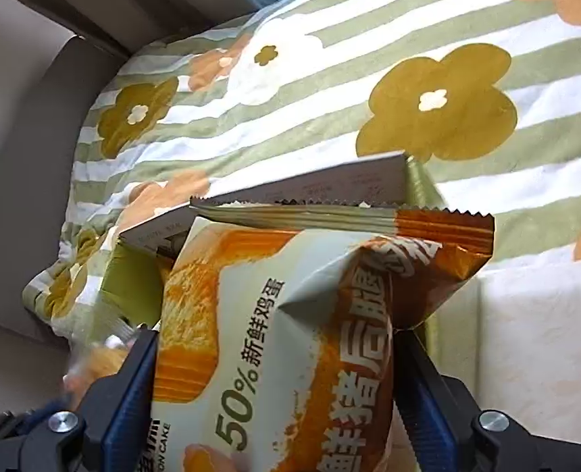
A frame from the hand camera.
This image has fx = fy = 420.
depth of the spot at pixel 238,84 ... 981 millimetres.
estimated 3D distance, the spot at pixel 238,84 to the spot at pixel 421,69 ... 498 millimetres.
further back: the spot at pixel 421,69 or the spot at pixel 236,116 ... The spot at pixel 236,116.
